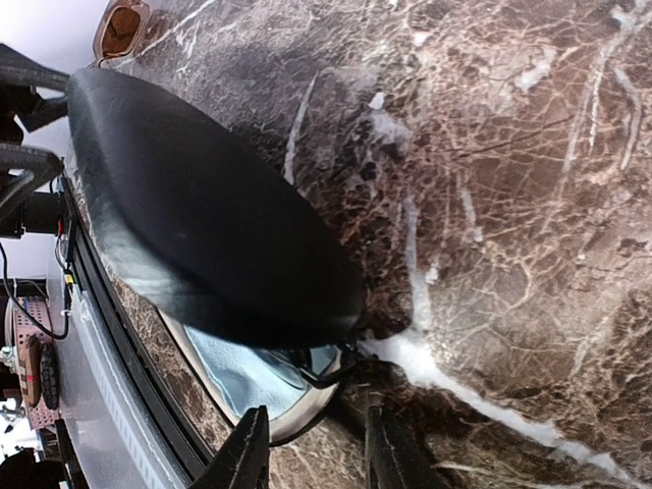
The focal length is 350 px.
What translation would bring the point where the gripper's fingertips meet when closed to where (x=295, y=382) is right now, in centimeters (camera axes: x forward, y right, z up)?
(1.9, -0.7, 0.5)

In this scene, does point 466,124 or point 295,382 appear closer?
point 466,124

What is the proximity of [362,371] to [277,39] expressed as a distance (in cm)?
13.6

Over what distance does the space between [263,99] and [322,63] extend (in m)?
0.033

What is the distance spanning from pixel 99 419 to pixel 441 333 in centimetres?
39.2

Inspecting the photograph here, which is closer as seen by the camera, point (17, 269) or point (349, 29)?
point (349, 29)

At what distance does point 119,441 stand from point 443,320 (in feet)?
1.057

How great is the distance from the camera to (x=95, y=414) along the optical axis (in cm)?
31.6

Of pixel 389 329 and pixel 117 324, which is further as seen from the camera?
pixel 117 324

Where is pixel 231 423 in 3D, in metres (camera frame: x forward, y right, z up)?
(0.143, -0.039, -0.082)

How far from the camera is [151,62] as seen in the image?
238 mm

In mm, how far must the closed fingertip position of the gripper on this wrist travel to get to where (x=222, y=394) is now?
59

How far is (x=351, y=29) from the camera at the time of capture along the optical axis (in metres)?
0.108

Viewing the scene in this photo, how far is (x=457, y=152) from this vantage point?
0.277 ft

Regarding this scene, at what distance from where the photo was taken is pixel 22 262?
56.8cm

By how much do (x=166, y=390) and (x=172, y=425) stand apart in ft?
0.075

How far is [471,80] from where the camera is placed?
0.081 m

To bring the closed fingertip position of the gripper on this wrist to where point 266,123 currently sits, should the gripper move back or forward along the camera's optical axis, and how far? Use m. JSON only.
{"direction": "forward", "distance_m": 0.041}

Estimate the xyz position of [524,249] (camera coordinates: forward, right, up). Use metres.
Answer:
(0.073, 0.049, -0.001)

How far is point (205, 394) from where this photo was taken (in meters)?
0.158

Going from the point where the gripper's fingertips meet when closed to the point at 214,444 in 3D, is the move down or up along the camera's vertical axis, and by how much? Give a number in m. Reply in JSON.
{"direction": "down", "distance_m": 0.050}

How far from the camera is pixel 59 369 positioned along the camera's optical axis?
0.501m

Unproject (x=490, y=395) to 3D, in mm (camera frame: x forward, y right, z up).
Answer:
(75, 44, -38)

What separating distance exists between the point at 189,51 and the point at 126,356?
22.4 cm

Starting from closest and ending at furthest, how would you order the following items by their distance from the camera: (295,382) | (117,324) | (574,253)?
(574,253) < (295,382) < (117,324)

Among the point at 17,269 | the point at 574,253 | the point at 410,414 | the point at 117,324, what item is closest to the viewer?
the point at 574,253

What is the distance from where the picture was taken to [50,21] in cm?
41.5
